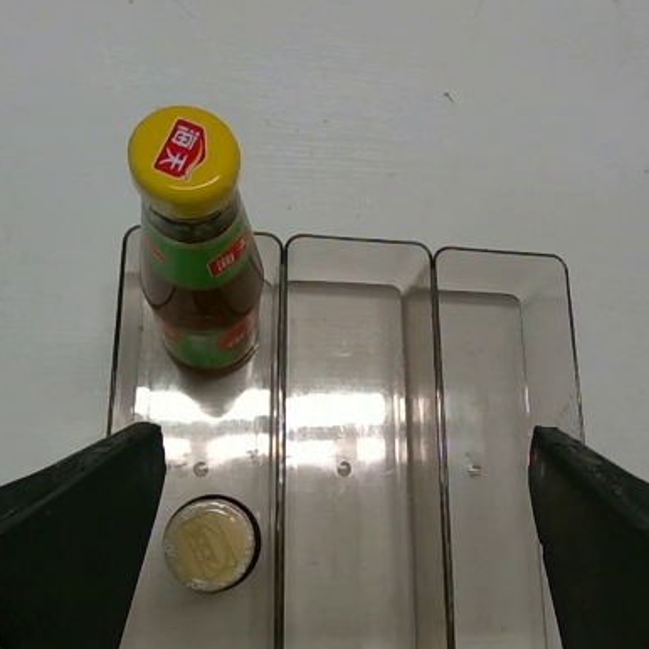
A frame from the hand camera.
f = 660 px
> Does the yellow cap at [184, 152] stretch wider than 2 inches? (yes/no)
No
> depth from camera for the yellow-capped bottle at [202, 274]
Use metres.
0.242 metres
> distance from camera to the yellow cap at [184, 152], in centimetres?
19.6 centimetres
